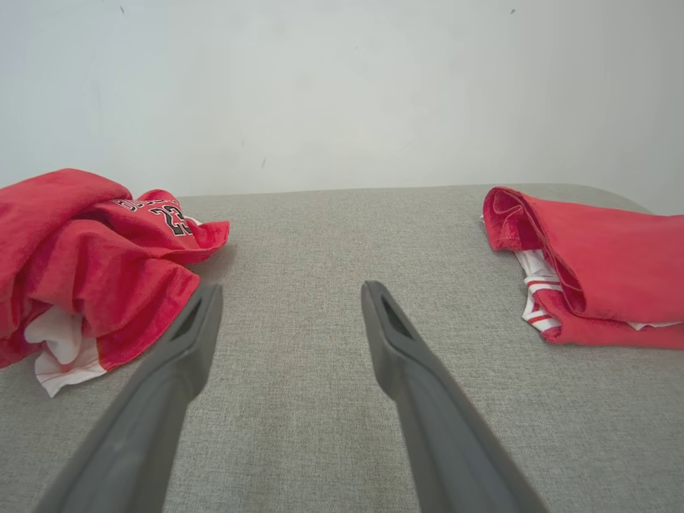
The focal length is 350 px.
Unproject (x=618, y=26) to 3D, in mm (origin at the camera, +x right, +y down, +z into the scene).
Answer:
(395, -329, 541)

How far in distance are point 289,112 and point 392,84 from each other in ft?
0.547

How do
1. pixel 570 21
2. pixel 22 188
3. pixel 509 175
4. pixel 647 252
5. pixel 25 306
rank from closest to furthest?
pixel 25 306, pixel 22 188, pixel 647 252, pixel 570 21, pixel 509 175

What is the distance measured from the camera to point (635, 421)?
0.609 ft

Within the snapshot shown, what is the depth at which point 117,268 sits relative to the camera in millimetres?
194

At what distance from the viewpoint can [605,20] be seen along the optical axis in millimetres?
537

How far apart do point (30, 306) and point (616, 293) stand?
33.8cm

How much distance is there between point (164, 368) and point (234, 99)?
591 millimetres

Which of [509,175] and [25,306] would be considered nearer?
[25,306]

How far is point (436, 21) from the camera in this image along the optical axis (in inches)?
21.06

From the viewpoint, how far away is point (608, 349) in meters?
0.223

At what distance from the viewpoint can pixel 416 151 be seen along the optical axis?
61.9cm

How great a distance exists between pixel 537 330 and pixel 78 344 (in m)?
0.293

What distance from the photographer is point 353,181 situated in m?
0.638

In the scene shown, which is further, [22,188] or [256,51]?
[256,51]

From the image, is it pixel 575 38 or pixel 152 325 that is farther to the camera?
pixel 575 38

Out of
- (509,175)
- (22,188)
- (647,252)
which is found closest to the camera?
(22,188)

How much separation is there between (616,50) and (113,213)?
27.70 inches

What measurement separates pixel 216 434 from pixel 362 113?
539 millimetres

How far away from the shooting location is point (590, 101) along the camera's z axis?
58.9cm

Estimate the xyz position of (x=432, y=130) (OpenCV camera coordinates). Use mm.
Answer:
(147, -206, 604)

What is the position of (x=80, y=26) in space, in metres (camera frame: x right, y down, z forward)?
(-0.407, -0.361, 0.514)

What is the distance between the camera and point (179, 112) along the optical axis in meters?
0.577
